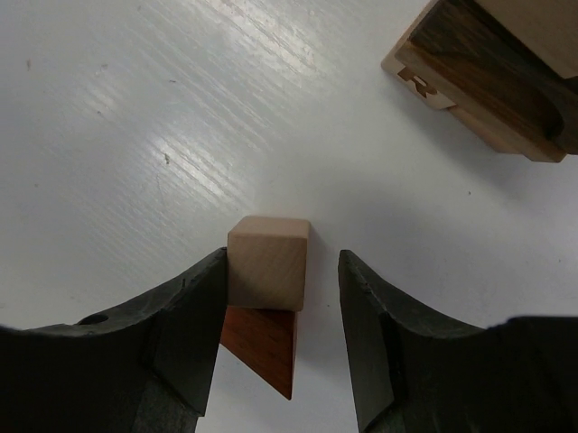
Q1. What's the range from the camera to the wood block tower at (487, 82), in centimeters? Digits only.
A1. 9.7

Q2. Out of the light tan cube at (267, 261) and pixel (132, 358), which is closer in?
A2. pixel (132, 358)

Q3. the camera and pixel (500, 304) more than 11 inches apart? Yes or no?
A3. no

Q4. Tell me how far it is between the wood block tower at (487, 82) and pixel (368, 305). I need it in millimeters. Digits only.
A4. 69

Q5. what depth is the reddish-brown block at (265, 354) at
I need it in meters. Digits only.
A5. 0.137

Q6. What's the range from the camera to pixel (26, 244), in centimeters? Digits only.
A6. 16.8

